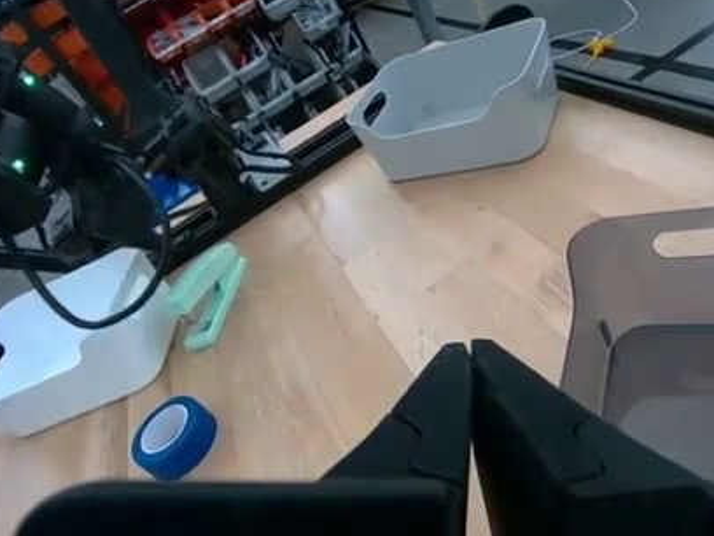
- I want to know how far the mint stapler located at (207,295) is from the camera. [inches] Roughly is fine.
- 24 in.
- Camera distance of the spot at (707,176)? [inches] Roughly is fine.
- 16 in.
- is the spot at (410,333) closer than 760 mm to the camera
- Yep.
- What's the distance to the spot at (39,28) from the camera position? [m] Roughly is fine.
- 2.30 m.
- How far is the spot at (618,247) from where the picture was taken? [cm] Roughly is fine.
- 29 cm.
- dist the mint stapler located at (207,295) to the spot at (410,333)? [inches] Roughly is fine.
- 10 in.
